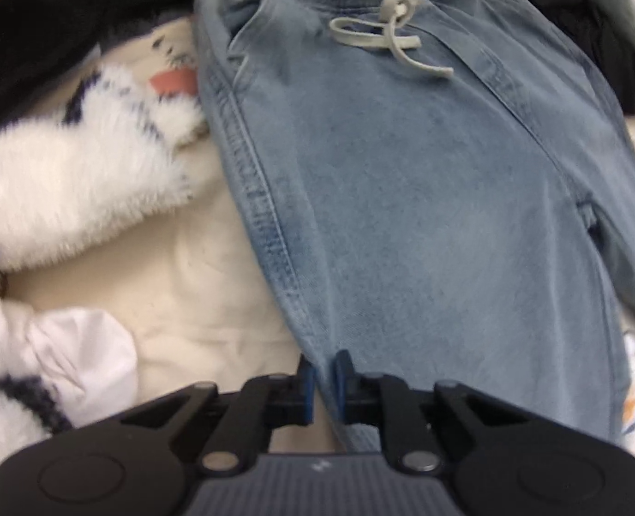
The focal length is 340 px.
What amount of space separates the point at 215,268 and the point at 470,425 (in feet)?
0.50

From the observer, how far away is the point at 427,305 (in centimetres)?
18.8

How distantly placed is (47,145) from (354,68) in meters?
0.22

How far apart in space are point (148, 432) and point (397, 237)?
16.8cm

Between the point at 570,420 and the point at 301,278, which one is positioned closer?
the point at 301,278

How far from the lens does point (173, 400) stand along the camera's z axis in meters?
0.08

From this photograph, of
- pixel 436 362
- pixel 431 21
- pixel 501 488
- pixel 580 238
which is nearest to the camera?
pixel 501 488

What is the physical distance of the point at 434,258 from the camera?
196 mm

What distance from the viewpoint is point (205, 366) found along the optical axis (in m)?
0.17

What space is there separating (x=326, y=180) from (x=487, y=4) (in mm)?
333

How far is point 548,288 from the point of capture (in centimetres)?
20.5

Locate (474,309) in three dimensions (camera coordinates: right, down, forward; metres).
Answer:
(0.097, 0.031, 0.192)

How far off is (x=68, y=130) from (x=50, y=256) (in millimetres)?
76

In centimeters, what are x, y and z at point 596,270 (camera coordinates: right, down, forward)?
(23.1, 0.9, 21.1)

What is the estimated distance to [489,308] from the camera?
0.19 metres

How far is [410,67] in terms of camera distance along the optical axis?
0.782ft

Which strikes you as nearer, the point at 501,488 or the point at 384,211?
the point at 501,488

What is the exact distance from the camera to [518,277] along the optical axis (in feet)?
0.67

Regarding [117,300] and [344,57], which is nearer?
[117,300]

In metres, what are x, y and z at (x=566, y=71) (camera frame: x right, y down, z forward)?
(0.306, -0.234, 0.287)

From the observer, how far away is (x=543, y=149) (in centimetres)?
23.1

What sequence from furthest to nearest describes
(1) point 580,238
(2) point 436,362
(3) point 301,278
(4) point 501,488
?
(1) point 580,238
(2) point 436,362
(3) point 301,278
(4) point 501,488

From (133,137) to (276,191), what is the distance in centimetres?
7.9
